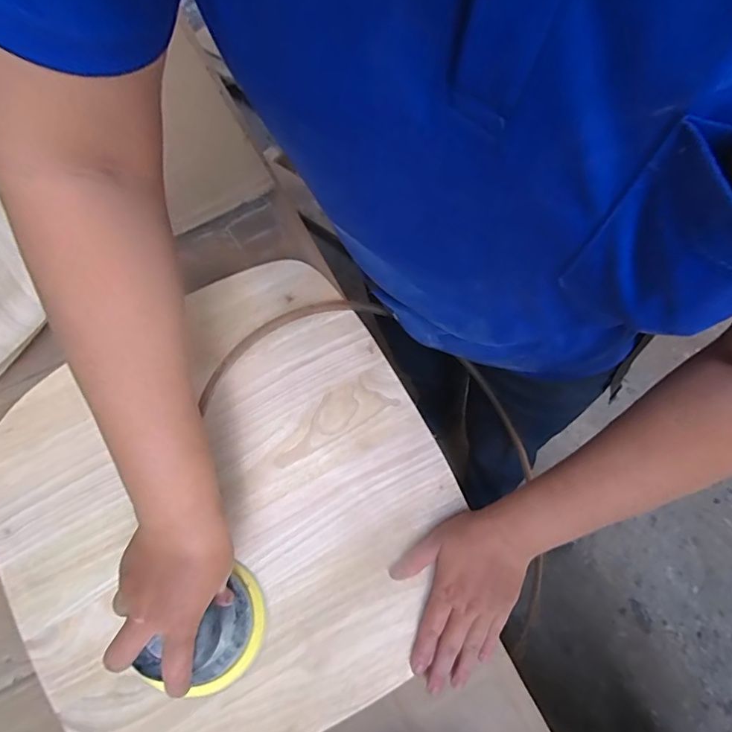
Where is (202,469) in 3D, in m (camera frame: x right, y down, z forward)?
(-0.113, 0.075, 0.343)

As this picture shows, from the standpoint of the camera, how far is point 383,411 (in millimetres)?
487

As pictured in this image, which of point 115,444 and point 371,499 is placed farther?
point 371,499

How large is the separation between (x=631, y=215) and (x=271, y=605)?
16.85 inches

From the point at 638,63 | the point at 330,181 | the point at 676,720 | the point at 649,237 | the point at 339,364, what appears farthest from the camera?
the point at 676,720

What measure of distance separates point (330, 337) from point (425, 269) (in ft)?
0.71

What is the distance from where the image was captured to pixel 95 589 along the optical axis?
1.496 feet

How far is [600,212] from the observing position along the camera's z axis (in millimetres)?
194

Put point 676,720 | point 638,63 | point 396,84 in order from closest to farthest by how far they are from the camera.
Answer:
point 638,63
point 396,84
point 676,720

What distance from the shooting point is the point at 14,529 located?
1.574 ft

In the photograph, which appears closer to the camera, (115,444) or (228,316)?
(115,444)

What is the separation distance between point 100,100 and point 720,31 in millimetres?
271

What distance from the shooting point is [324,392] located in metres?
0.50

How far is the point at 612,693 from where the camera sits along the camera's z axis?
1.00 meters

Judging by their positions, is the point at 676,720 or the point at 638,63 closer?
the point at 638,63

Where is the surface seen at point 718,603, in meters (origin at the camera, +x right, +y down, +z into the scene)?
(0.848, 0.573, 1.054)

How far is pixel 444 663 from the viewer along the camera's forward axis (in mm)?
401

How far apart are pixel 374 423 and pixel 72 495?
0.997ft

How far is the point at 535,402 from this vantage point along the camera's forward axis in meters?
0.57

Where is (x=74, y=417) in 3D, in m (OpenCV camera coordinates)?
(-0.290, 0.055, 0.506)

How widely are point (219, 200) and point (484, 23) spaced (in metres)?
0.50

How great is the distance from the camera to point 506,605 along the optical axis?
0.41 metres

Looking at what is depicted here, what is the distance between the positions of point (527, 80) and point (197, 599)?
370 mm
